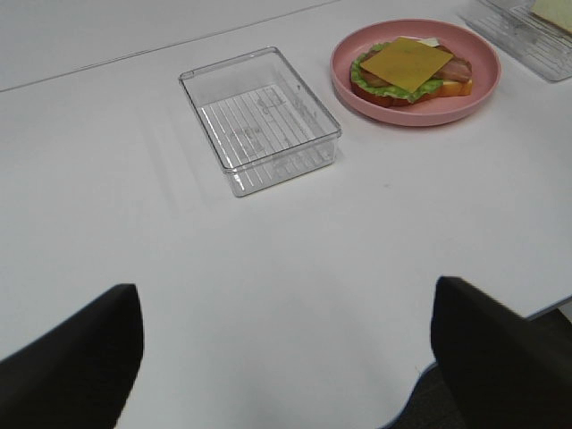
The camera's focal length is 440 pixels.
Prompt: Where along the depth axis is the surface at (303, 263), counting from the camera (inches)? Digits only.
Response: 16.5

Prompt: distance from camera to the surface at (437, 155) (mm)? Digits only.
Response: 499

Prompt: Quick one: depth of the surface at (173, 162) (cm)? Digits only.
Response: 52.0

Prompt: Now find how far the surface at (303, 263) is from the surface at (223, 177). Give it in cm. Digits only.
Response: 14.6

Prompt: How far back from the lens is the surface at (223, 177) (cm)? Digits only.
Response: 49.9

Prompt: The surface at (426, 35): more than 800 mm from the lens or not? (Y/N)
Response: N

